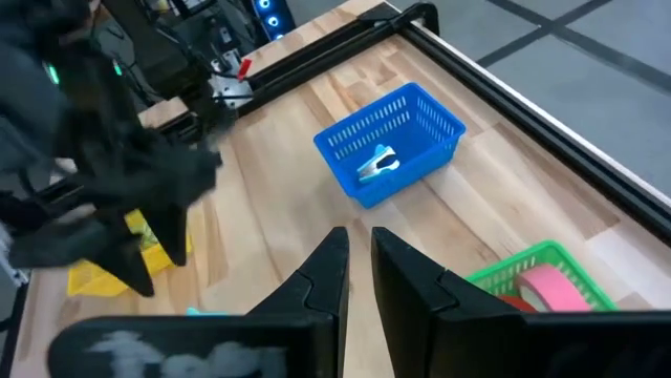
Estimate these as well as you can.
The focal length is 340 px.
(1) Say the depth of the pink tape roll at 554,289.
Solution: 26.2 centimetres
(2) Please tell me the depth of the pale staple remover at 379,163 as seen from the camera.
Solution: 45.3 centimetres
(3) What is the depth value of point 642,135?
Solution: 132.8 centimetres
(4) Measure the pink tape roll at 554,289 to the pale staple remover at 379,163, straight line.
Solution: 24.7 centimetres
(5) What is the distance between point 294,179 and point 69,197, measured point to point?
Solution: 42.4 centimetres
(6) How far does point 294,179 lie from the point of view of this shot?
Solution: 49.1 centimetres
